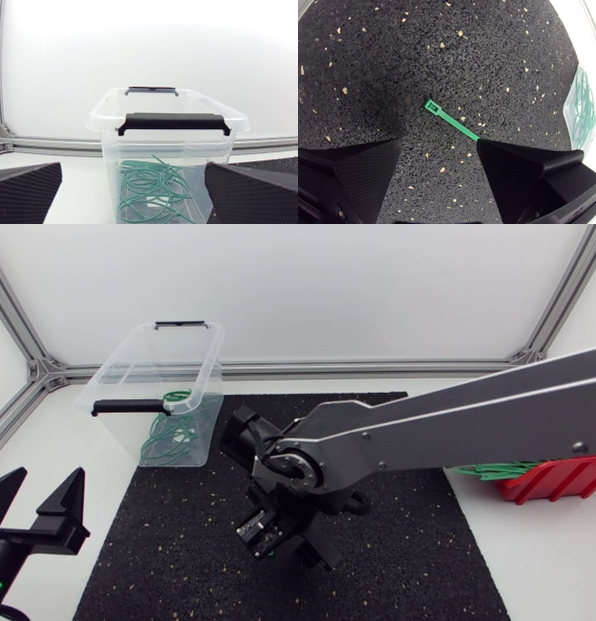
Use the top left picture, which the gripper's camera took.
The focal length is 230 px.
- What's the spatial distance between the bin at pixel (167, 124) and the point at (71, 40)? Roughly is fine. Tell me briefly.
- ~454 mm
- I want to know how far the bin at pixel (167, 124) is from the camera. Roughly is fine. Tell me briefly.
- About 232 mm.
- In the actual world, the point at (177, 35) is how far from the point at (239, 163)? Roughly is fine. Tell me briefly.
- Best guess: 380 mm.
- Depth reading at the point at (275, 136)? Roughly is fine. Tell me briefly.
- It's 694 mm away.
